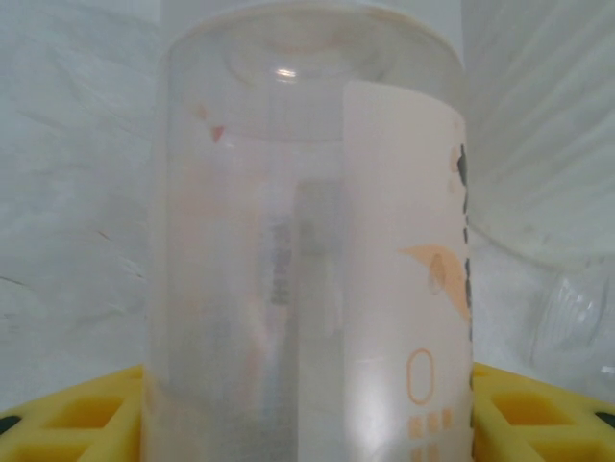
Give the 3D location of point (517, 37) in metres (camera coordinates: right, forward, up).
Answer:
(0.087, 0.150, 0.078)

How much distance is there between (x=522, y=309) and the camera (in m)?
0.22

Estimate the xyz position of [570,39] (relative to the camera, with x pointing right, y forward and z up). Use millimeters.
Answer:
(95, 133, 68)

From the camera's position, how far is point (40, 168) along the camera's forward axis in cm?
19.0

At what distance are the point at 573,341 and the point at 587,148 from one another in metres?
0.12

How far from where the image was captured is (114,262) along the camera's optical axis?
0.18 meters

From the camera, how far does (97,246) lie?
7.20 inches

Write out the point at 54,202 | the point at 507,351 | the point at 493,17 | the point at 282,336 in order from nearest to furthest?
the point at 282,336 → the point at 493,17 → the point at 54,202 → the point at 507,351

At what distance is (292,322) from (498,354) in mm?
197

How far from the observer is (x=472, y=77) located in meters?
0.18

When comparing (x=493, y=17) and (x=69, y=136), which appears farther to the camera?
(x=69, y=136)

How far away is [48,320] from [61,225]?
0.148 feet

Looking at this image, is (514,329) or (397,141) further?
(514,329)

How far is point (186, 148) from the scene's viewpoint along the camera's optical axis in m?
0.06

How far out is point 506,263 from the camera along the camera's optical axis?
0.750 feet

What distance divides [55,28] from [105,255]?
0.14 m

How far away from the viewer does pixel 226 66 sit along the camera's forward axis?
64 mm

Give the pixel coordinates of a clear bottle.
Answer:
(289, 242)
